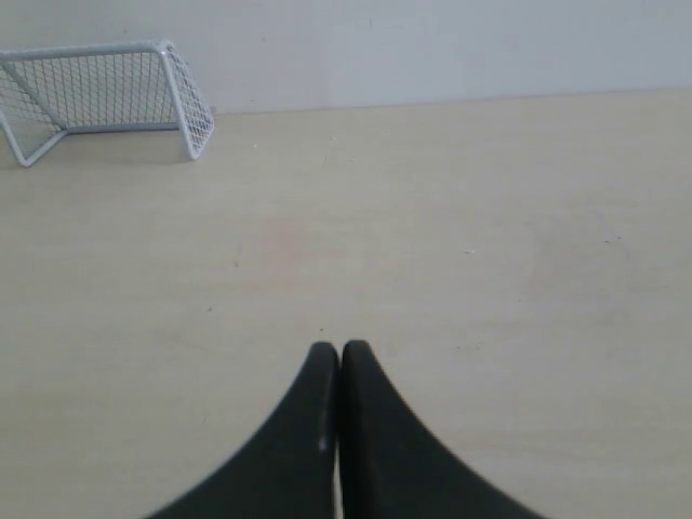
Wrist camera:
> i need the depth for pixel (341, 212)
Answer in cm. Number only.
47.8
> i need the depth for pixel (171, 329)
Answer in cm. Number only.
37.4
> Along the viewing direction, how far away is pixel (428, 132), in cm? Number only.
59.8
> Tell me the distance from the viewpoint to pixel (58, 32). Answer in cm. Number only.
63.6
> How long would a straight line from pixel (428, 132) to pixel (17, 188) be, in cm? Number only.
44.4
